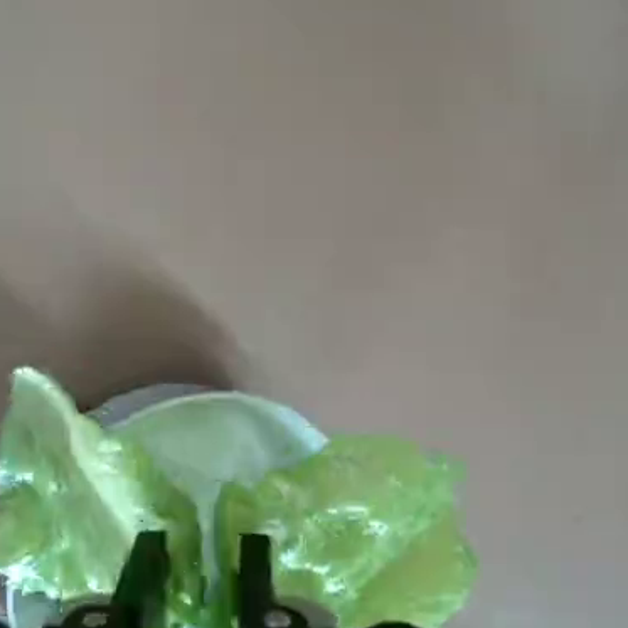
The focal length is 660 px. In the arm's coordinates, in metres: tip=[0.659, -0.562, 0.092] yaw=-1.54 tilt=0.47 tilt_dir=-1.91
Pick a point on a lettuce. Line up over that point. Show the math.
Lettuce: pixel (364, 522)
Where the gripper would land: (205, 568)
Error right in the image ≈ 0.035 m
Error up in the image ≈ 0.010 m
Image right, in the arm's axes = (cos(yaw), sin(yaw)) = (cos(-1.54), sin(-1.54)) = (0.031, -1.000)
Image up, in the arm's axes = (-sin(yaw), cos(yaw)) = (1.000, 0.031)
Move = error right * image right + error up * image up = 0.035 * (0.031, -1.000) + 0.010 * (1.000, 0.031) = (0.011, -0.035) m
New position = tip + move = (0.659, -0.562) + (0.011, -0.035) = (0.670, -0.597) m
Length of the move = sqrt(0.011^2 + (-0.035)^2) = 0.037 m
Lined up to begin with (within 0.02 m)? 0.037 >= 0.02, so no
